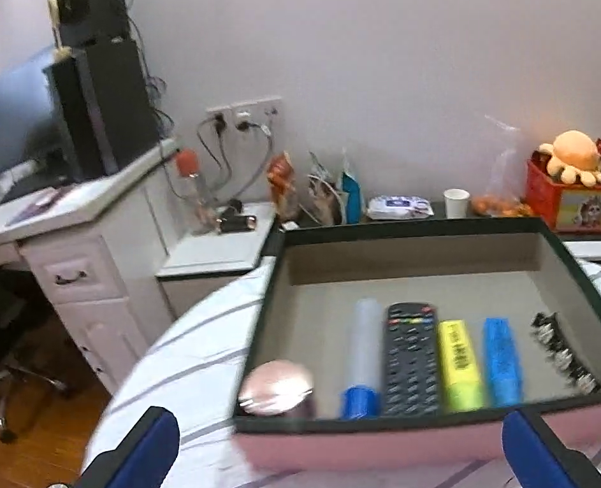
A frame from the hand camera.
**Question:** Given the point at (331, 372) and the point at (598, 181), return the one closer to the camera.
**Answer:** point at (331, 372)

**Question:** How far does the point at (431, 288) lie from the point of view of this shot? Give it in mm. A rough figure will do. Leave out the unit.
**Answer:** 376

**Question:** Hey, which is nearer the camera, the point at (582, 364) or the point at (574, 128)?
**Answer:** point at (582, 364)

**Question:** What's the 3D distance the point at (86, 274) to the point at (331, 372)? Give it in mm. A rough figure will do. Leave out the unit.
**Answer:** 828

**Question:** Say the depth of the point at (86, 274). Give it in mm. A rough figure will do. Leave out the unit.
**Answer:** 899

